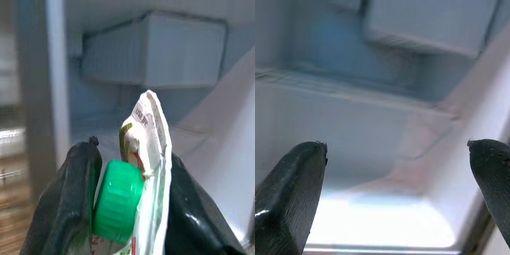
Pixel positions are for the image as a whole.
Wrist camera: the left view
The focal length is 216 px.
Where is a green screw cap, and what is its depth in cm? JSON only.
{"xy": [141, 180], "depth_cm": 7.7}
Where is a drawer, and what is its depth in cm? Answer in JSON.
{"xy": [151, 50], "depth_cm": 31.8}
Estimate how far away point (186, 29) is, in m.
0.323
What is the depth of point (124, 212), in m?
0.073
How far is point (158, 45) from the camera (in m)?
0.319
